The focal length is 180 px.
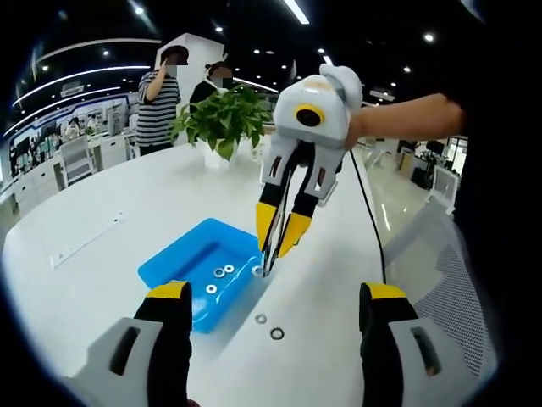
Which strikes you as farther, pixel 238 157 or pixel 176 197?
pixel 238 157

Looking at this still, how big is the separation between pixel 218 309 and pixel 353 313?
0.195m

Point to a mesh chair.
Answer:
(441, 263)

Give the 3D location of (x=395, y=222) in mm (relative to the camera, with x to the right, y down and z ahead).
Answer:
(1665, 245, 2078)

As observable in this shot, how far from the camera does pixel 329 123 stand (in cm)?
14.7

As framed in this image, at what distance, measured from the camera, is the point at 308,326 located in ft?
0.662

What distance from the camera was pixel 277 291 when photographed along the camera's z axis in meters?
0.253

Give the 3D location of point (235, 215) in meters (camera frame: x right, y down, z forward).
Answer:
(-0.093, 0.026, 0.422)

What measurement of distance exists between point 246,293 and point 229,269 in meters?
0.053

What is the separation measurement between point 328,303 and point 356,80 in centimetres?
29.0

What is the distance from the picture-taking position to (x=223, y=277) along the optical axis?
10.16 inches

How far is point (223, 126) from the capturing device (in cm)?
55.9

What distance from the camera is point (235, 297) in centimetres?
22.4

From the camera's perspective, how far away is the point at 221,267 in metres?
0.276

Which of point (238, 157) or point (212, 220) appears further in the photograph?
point (238, 157)

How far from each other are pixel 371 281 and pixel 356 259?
0.061 m

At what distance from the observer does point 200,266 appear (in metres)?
0.269

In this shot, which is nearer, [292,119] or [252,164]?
[292,119]
